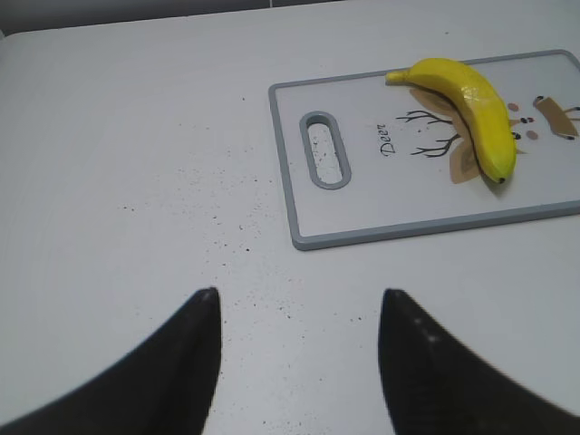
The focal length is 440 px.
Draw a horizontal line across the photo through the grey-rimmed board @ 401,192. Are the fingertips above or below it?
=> below
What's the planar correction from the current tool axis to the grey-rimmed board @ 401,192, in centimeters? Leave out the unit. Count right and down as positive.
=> 10, 6
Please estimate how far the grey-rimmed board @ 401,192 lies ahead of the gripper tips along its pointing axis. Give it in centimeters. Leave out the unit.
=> 29
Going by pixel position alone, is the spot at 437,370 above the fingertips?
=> no
